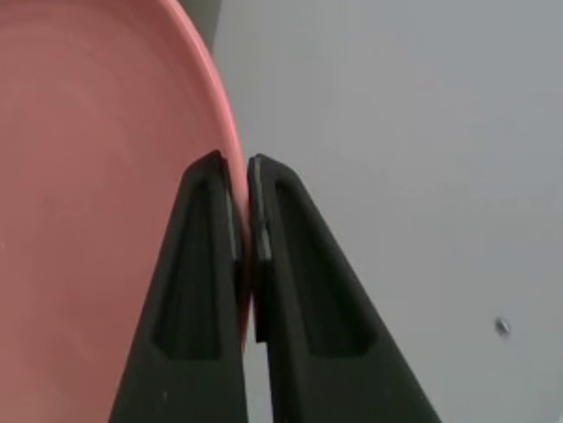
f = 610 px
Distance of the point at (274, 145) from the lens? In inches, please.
From where the picture was taken, the point at (274, 145) is about 16.2 inches away.

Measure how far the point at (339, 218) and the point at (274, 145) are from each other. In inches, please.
A string stretched from the point at (339, 218) to the point at (274, 145) would measure 3.5 inches.

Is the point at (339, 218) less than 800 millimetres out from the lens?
Yes.

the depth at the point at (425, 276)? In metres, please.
The estimated depth of the point at (425, 276) from the camera is 0.292 metres.

